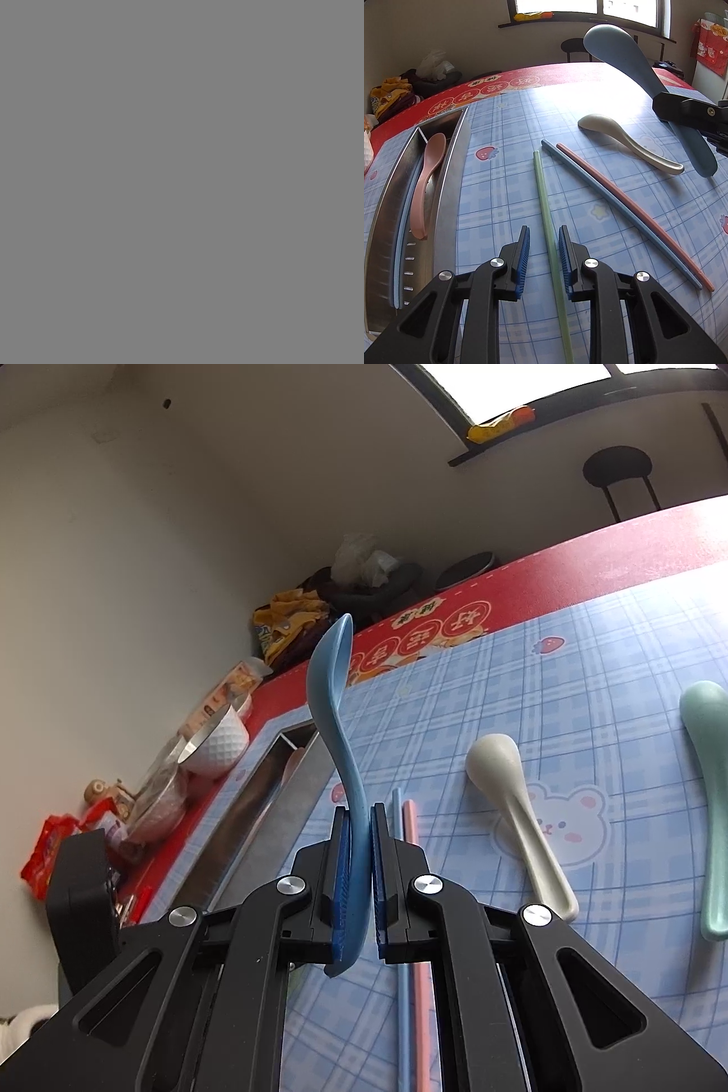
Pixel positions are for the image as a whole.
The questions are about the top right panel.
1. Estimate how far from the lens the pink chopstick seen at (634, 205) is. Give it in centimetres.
approx. 13.3cm
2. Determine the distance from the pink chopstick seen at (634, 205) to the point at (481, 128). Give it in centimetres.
approx. 22.2cm
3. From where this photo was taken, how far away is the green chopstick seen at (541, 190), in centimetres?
approx. 15.3cm
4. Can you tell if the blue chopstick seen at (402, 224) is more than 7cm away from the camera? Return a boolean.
true
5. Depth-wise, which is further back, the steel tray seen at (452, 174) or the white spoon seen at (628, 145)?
the white spoon
